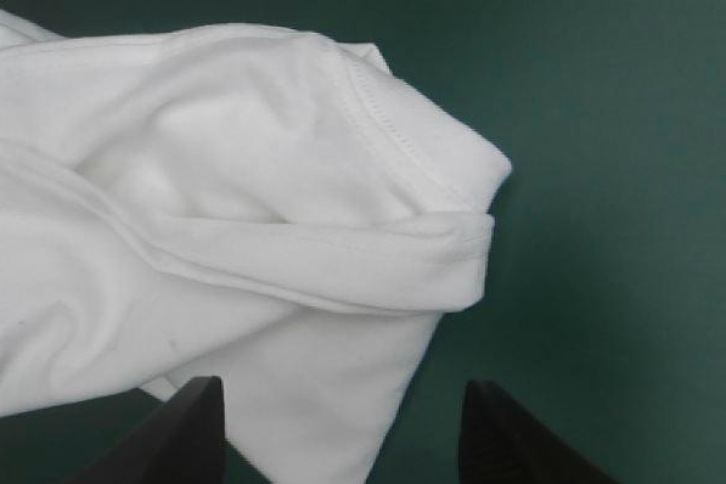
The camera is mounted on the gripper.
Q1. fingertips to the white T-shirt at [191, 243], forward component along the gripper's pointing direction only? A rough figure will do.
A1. 0.09 m.

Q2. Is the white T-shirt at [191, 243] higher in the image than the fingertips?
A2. Yes.

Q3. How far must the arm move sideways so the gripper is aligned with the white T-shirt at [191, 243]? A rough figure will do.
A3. Left 0.05 m.

